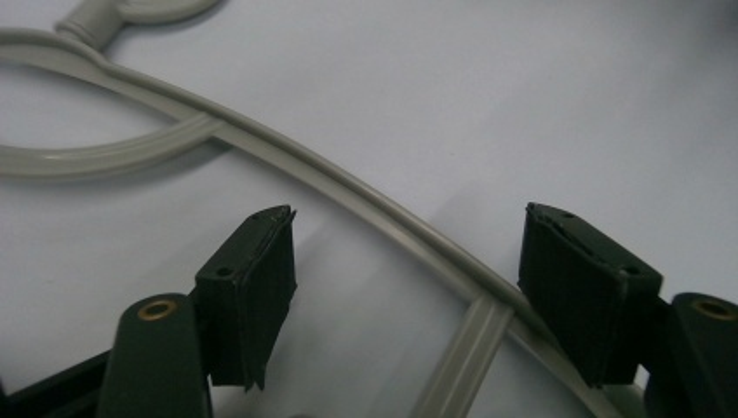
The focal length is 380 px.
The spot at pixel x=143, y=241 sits 0.111 metres from the camera.
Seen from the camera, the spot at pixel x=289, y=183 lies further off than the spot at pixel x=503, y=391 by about 0.037 metres.
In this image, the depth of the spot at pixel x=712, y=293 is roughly 0.123 metres.
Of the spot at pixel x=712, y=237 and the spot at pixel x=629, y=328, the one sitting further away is the spot at pixel x=712, y=237.
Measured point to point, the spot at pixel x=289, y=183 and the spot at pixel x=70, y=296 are 0.068 metres apart.
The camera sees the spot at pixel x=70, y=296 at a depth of 0.102 metres.
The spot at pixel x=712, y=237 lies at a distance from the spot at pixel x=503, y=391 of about 0.105 metres.
